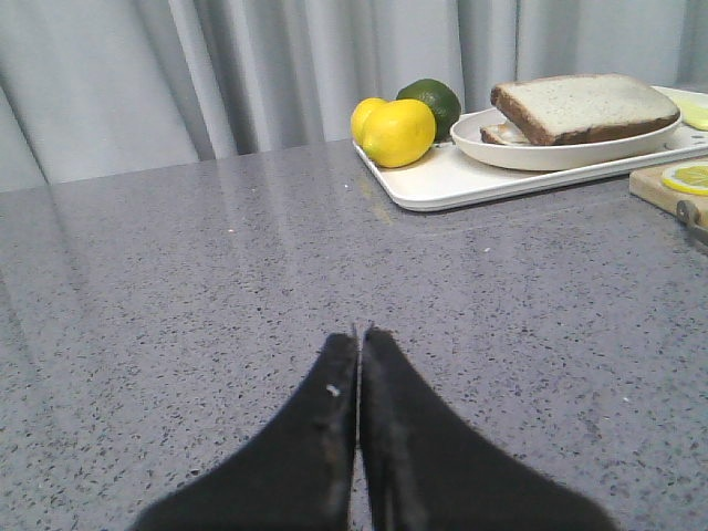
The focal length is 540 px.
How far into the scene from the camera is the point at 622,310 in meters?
0.260

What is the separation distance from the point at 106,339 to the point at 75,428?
0.077 metres

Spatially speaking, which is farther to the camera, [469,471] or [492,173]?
[492,173]

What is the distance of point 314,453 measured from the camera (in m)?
0.071

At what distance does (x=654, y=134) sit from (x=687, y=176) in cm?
9.2

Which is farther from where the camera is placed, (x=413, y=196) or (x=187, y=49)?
(x=187, y=49)

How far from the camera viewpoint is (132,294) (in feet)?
1.189

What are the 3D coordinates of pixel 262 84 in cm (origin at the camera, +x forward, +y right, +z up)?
(68.2, -11.6, 19.6)

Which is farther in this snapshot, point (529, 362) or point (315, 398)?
point (529, 362)

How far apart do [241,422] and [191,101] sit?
0.546m

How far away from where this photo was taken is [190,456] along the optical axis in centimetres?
21.7

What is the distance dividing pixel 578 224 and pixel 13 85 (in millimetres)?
644

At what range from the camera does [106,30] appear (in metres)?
0.623

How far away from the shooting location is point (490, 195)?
412mm

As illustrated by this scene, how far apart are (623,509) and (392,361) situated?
120 millimetres

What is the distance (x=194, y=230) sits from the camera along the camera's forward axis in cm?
46.1

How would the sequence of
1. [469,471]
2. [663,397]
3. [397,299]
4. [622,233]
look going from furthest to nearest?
[622,233] > [397,299] > [663,397] > [469,471]

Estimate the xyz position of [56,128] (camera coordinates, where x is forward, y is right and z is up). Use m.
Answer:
(0.666, -0.363, 0.136)

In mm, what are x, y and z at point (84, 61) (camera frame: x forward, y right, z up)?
(635, -314, 208)

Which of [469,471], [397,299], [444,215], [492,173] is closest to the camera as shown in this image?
[469,471]

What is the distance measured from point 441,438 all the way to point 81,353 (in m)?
0.284

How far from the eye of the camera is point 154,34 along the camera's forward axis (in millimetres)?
655

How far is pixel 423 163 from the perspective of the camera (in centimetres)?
53.8
